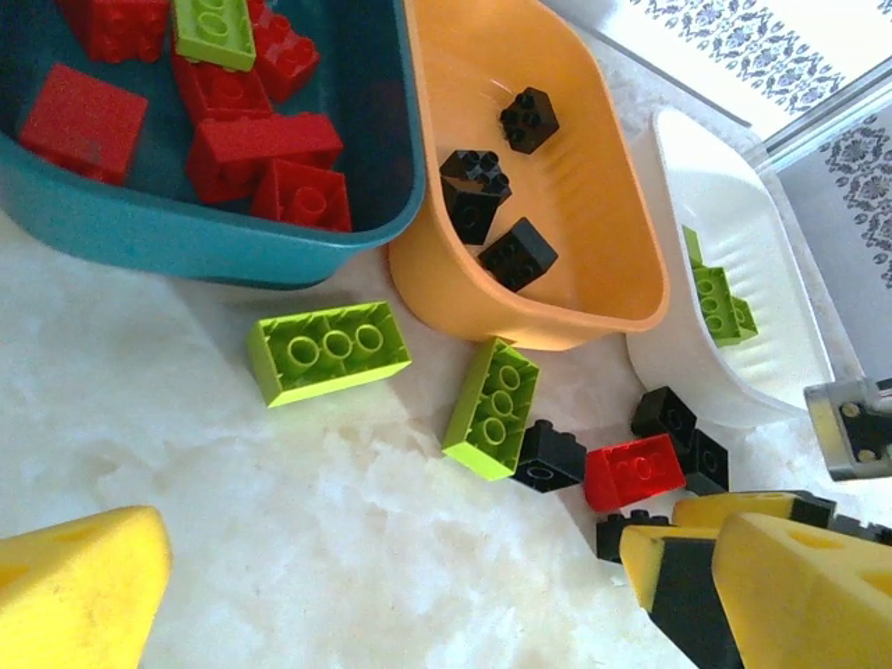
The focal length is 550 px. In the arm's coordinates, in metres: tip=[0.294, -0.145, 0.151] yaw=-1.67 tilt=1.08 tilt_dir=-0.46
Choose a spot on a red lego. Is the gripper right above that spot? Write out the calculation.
Red lego: pixel (81, 126)
Where the gripper would land: (222, 592)
Gap right in the picture ≈ -0.090 m
Gap up in the picture ≈ 0.144 m
Picture right, in the arm's axes = (cos(yaw), sin(yaw)) = (cos(-1.67), sin(-1.67)) = (-0.099, -0.995)
Picture up, in the arm's axes = (-sin(yaw), cos(yaw)) = (0.995, -0.099)
Move = gap right × picture right + gap up × picture up = -0.090 × (-0.099, -0.995) + 0.144 × (0.995, -0.099) = (0.152, 0.075) m
New position = tip + move = (0.294, -0.145) + (0.152, 0.075) = (0.446, -0.070) m
Length of the move = √(0.152² + 0.075²) = 0.169 m
Lined up (within 0.02 m)? 0.169 ≥ 0.02, so no
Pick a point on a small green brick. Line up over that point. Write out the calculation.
Small green brick: pixel (311, 354)
Where the gripper would land: (222, 592)
Gap right in the picture ≈ 0.013 m
Gap up in the picture ≈ 0.090 m
Picture right, in the arm's axes = (cos(yaw), sin(yaw)) = (cos(-1.67), sin(-1.67)) = (-0.099, -0.995)
Picture up, in the arm's axes = (-sin(yaw), cos(yaw)) = (0.995, -0.099)
Move = gap right × picture right + gap up × picture up = 0.013 × (-0.099, -0.995) + 0.090 × (0.995, -0.099) = (0.088, -0.022) m
New position = tip + move = (0.294, -0.145) + (0.088, -0.022) = (0.382, -0.167) m
Length of the move = √(0.088² + (-0.022)²) = 0.091 m
Lined up before the move (within 0.02 m)? 0.091 ≥ 0.02, so no
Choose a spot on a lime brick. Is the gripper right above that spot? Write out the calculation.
Lime brick: pixel (212, 28)
Where the gripper would land: (222, 592)
Gap right in the picture ≈ -0.061 m
Gap up in the picture ≈ 0.222 m
Picture right, in the arm's axes = (cos(yaw), sin(yaw)) = (cos(-1.67), sin(-1.67)) = (-0.099, -0.995)
Picture up, in the arm's axes = (-sin(yaw), cos(yaw)) = (0.995, -0.099)
Move = gap right × picture right + gap up × picture up = -0.061 × (-0.099, -0.995) + 0.222 × (0.995, -0.099) = (0.227, 0.039) m
New position = tip + move = (0.294, -0.145) + (0.227, 0.039) = (0.521, -0.106) m
Length of the move = √(0.227² + 0.039²) = 0.230 m
Lined up (within 0.02 m)? 0.230 ≥ 0.02, so no
